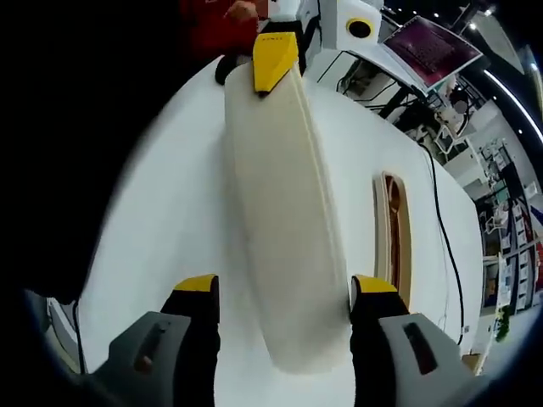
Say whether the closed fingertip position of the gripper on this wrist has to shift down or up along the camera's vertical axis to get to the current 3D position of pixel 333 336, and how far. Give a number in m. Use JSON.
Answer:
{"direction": "down", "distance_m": 0.021}

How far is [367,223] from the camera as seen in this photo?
0.693 feet

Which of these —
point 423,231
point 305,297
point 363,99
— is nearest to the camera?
point 305,297

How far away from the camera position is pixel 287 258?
8.6 cm

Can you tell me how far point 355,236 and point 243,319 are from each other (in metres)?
0.151

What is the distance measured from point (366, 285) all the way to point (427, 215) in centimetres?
30.3

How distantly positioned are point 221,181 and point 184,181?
4.0 centimetres

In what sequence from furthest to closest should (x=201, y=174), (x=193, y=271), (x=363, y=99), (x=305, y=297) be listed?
1. (x=363, y=99)
2. (x=201, y=174)
3. (x=193, y=271)
4. (x=305, y=297)

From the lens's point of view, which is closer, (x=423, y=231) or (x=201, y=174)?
(x=201, y=174)

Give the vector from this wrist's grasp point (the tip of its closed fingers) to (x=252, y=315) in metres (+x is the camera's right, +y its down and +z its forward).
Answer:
(-0.037, 0.050, 0.006)

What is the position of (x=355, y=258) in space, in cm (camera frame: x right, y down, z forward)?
(8.6, 7.0, 18.6)

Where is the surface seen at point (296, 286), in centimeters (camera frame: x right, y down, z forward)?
(0.8, 4.5, 8.3)

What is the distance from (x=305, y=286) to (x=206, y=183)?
0.138m

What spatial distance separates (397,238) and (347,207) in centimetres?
9.0

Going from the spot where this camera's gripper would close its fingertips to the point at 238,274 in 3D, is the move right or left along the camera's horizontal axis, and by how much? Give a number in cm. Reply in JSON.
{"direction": "left", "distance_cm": 4.9}

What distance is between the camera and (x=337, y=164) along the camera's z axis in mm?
235

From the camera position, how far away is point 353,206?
0.214 metres

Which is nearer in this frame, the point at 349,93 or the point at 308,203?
the point at 308,203

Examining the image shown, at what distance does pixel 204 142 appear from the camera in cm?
19.0

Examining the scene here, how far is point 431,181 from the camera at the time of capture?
0.329 metres

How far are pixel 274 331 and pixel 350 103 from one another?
40.7 cm

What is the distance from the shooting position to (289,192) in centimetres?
8.8

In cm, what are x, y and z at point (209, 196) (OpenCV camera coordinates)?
(-7.0, -0.2, 16.8)

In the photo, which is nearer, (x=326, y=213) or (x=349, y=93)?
(x=326, y=213)

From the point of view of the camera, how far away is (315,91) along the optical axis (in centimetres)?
30.4

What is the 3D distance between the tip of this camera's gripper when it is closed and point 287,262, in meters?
0.049

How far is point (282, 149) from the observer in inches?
3.59
